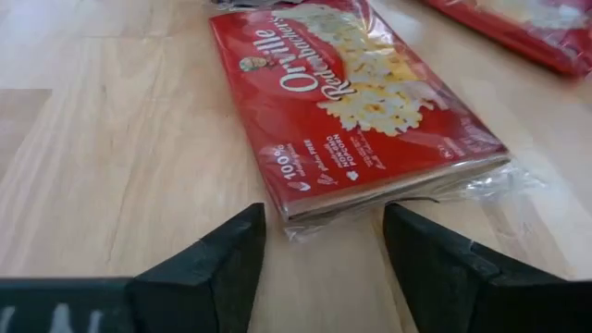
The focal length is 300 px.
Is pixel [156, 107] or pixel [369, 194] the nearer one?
It's pixel [369, 194].
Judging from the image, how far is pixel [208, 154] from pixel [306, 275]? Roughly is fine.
Roughly 2 inches in a straight line.
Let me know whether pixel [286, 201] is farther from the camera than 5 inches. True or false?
false
